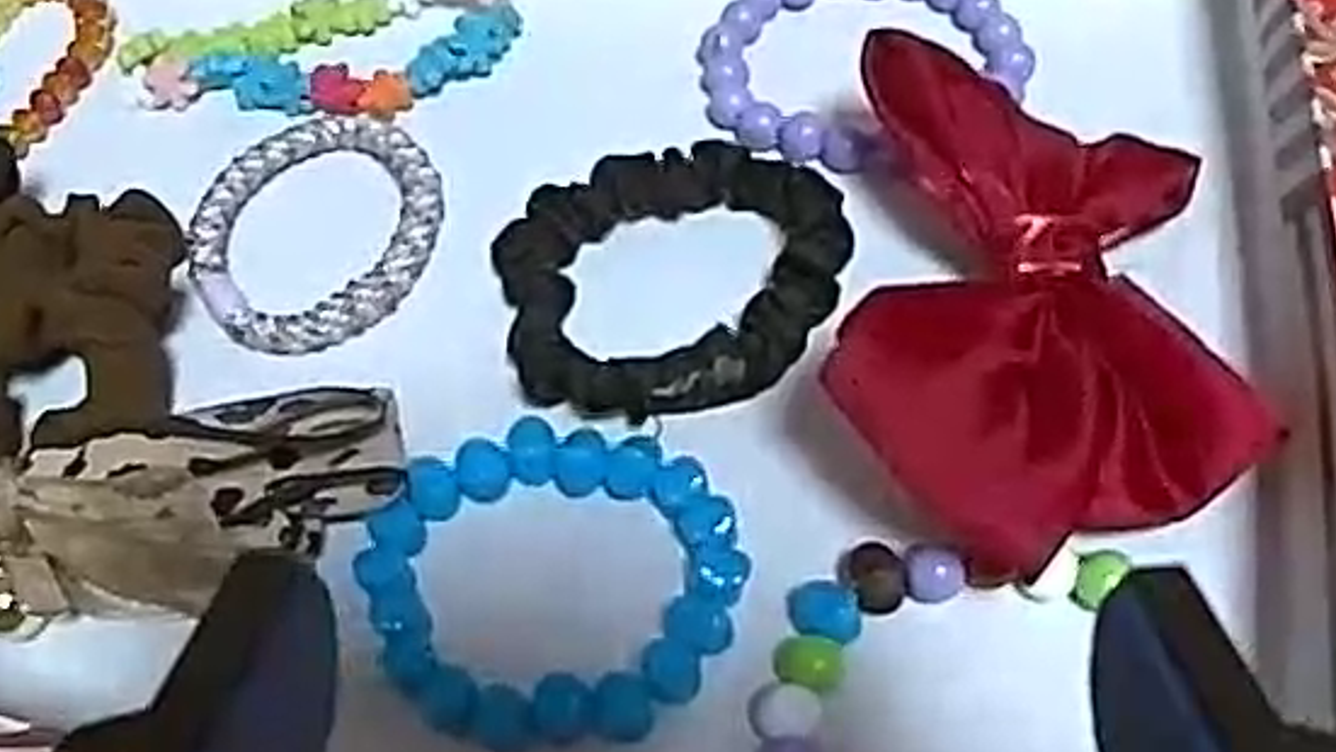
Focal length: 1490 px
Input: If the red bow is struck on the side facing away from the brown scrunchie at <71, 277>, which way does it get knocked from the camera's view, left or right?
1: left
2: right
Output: 1: left
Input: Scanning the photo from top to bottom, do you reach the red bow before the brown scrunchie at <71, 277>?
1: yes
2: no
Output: 2: no
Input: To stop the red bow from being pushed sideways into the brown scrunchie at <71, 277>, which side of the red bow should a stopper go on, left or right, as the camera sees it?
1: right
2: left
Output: 2: left
